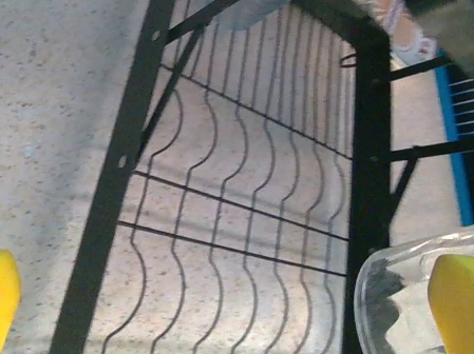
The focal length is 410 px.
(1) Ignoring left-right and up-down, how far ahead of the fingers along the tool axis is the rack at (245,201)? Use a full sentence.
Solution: Along where the gripper points, the separation between its tips and the rack at (245,201) is 24.4 centimetres.
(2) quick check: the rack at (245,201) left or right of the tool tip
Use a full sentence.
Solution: Relative to the gripper, the rack at (245,201) is on the right.
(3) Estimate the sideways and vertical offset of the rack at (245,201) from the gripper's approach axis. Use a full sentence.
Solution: The alignment correction needed for the rack at (245,201) in the gripper's own frame is 2.1 centimetres right and 16.7 centimetres down.
